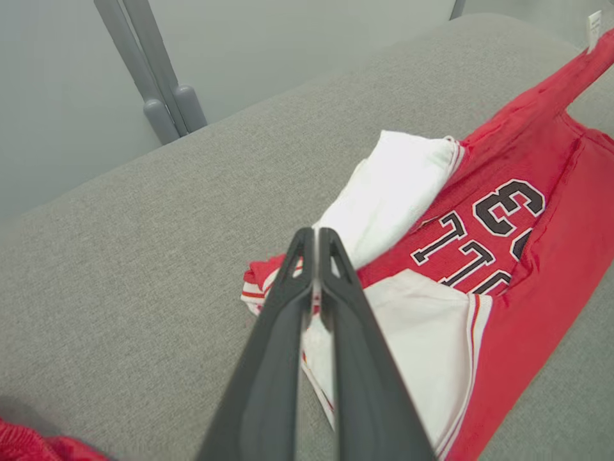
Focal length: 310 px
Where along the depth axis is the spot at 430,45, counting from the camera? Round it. 47 cm
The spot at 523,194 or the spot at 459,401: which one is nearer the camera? The spot at 459,401
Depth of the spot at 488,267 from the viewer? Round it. 27 cm
